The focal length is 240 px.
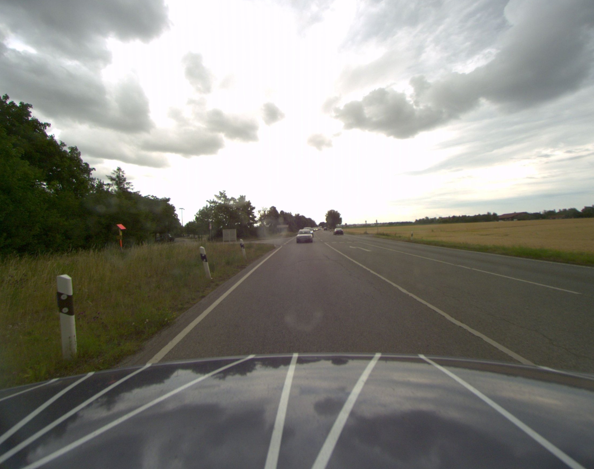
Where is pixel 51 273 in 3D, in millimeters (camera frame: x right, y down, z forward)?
(-7597, 1215, 7565)

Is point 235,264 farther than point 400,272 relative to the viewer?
Yes

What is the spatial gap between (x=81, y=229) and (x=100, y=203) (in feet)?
8.33

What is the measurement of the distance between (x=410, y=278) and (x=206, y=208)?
168 ft

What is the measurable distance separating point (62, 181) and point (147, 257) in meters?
14.3

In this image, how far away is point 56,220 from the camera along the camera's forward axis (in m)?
12.9

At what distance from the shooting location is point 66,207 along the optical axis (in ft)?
45.9

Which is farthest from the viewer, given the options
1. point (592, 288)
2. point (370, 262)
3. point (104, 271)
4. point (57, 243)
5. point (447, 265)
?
point (57, 243)

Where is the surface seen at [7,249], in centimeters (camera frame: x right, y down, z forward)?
(-1353, 71, 1143)

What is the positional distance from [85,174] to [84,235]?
394 inches

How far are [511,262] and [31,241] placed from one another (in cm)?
2217

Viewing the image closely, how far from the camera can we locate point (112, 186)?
160 feet

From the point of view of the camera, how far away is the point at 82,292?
20.9 ft

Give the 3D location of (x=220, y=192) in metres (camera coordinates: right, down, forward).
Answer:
(-14.86, -8.18, 47.50)

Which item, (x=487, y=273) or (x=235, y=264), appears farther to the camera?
(x=235, y=264)

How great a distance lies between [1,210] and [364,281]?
14.3 m

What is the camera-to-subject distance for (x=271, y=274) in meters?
8.86

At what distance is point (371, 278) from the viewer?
25.6 ft

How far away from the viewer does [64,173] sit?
728 inches

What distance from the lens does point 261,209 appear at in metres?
66.0

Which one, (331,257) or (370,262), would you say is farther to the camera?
(331,257)

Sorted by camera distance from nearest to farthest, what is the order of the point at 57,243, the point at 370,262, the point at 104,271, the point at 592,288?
the point at 592,288 < the point at 104,271 < the point at 370,262 < the point at 57,243

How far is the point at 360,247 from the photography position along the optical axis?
20036mm
